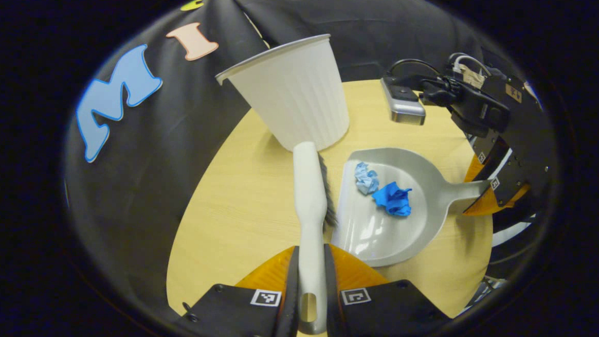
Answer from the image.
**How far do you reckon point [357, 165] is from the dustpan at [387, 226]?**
About 12.8 cm

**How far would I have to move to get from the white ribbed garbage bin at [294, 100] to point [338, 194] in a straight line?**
About 18.2 cm

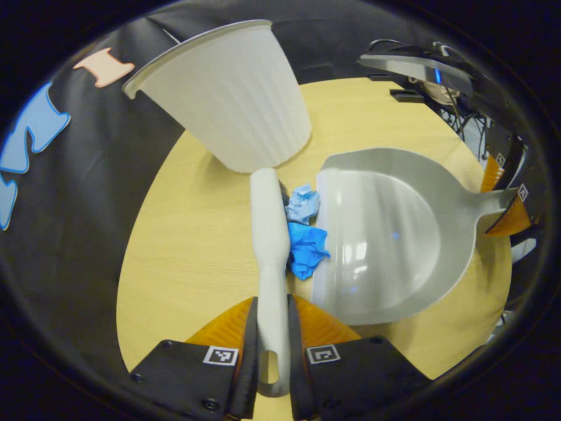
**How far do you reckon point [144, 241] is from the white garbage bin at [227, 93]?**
About 32.1 cm

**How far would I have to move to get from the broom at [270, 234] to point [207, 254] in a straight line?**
About 13.0 cm

